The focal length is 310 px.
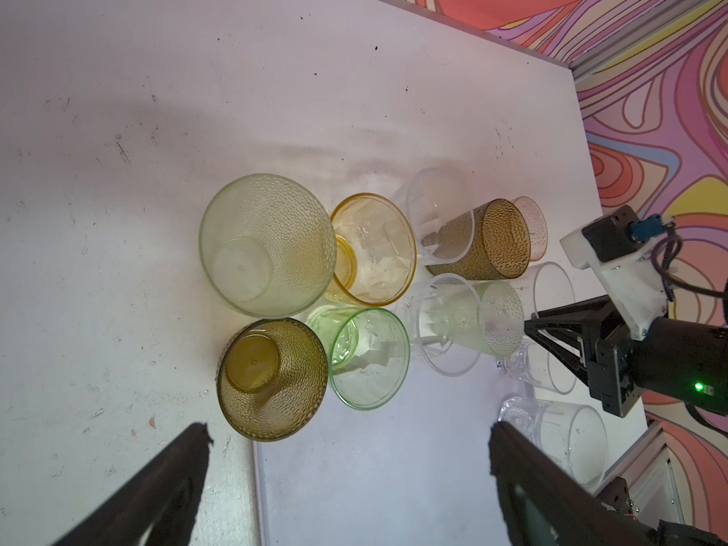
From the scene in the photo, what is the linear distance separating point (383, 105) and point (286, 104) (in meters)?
0.128

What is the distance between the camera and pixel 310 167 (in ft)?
1.029

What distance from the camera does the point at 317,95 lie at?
328 millimetres

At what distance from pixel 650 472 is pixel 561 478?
849mm

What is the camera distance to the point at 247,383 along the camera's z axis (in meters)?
0.257

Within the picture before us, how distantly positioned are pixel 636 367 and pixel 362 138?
33.0 centimetres

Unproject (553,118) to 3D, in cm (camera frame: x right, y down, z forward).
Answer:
(36.0, -27.7, 60.0)

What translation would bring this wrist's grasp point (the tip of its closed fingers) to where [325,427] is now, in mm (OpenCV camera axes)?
(-33, 89, 196)

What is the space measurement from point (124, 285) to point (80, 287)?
0.026 meters

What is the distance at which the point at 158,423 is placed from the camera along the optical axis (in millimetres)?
222

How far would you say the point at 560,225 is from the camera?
564mm

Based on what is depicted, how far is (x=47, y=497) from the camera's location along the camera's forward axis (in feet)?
0.615

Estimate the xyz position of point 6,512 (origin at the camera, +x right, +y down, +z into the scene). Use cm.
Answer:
(-22.0, 13.8, 17.7)

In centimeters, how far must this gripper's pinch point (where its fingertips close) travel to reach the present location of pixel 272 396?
17.8

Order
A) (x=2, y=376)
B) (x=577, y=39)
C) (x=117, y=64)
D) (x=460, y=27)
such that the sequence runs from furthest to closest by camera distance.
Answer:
(x=577, y=39) → (x=460, y=27) → (x=117, y=64) → (x=2, y=376)

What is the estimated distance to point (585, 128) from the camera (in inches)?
28.20

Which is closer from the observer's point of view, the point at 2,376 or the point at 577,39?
the point at 2,376

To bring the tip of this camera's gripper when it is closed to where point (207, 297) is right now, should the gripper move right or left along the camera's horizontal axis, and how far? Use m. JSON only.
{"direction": "left", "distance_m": 0.126}

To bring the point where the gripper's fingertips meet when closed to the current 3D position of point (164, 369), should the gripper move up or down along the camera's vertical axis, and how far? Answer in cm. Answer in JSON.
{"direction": "down", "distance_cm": 2.1}

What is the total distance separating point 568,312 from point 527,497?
0.305 m

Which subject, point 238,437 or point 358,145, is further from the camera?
point 358,145

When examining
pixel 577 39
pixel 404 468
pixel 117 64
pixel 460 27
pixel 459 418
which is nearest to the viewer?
pixel 117 64

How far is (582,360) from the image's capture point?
0.307m

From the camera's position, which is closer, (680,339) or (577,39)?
(680,339)

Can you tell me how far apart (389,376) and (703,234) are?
0.723 meters

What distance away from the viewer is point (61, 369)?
0.646 ft

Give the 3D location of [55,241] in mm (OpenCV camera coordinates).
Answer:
(-217, -21, 202)
